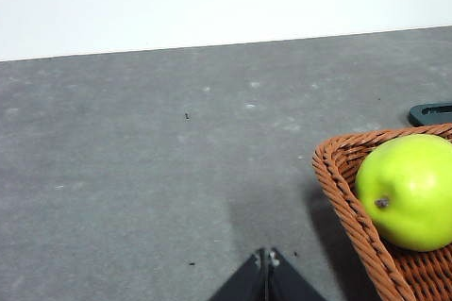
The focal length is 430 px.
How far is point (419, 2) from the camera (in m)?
0.775
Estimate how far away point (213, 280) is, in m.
0.289
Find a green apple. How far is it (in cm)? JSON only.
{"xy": [415, 180], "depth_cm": 24.6}
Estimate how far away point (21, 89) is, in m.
0.590
